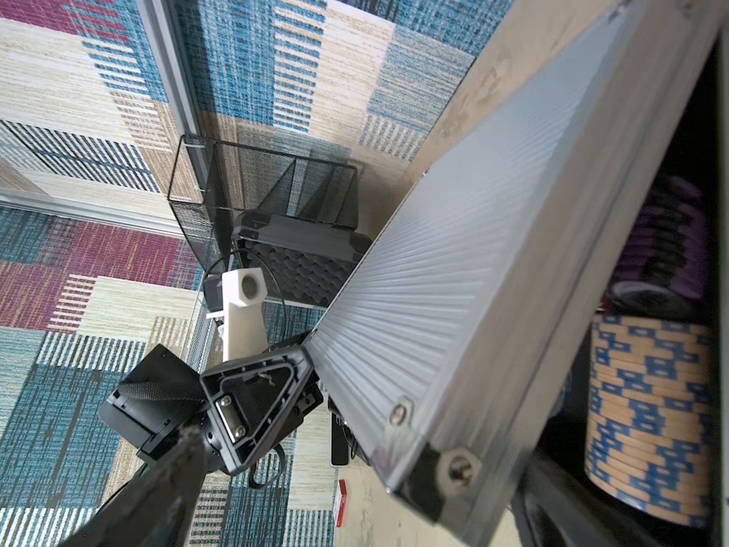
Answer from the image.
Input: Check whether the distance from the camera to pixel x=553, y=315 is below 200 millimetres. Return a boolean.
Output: True
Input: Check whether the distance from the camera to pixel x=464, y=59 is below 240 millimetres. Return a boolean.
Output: False
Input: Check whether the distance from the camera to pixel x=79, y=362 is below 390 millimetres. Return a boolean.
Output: False
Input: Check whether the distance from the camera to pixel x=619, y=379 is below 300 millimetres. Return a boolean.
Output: True
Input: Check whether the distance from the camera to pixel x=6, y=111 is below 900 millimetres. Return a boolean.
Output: True
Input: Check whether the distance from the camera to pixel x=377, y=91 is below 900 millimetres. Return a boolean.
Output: True
